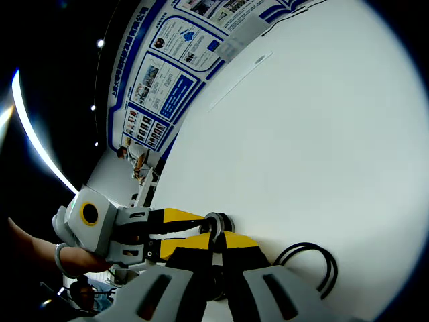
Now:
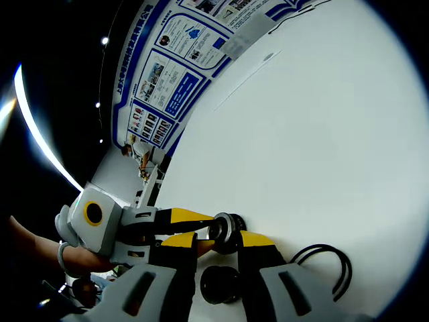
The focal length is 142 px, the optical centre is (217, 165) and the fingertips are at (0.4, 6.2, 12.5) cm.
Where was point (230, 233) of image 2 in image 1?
[219, 232]
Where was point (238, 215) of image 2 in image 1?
[226, 215]
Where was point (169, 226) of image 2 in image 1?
[162, 225]
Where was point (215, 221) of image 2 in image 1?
[205, 221]
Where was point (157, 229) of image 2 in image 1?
[151, 228]
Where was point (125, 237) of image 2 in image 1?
[120, 236]
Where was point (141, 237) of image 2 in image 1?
[135, 237]
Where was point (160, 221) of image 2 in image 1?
[153, 221]
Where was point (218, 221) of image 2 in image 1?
[208, 220]
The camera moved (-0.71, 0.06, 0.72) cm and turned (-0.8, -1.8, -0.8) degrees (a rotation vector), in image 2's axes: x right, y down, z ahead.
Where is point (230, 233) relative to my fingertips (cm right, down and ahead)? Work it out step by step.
Same point in image 1: (219, 232)
Lens distortion: small
With the camera's turn undone = (219, 232) rotated by (0.8, 1.8, 0.8) degrees = (223, 230)
Parallax in x = 223 − 230 = -7 px, too small to triangulate
Depth by eye ≈ 11.3 cm
Right of the camera ≈ 1.2 cm
Down from the camera ≈ 5.9 cm
Offset = (right, down, depth) − fingertips = (1.2, 5.9, 11.3) − (0.4, 6.2, 12.5) = (0.8, -0.3, -1.2) cm
Between the fingers? yes
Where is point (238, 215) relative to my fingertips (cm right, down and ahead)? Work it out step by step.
Same point in image 1: (226, 215)
Lens distortion: small
With the camera's turn undone = (226, 215) rotated by (0.8, 1.8, 0.8) degrees = (230, 213)
Parallax in x = 230 − 238 = -8 px, too small to triangulate
Depth by eye ≈ 13.7 cm
Right of the camera ≈ 2.1 cm
Down from the camera ≈ 5.1 cm
Offset = (right, down, depth) − fingertips = (2.1, 5.1, 13.7) − (0.4, 6.2, 12.5) = (1.7, -1.1, 1.2) cm
Between the fingers? maybe
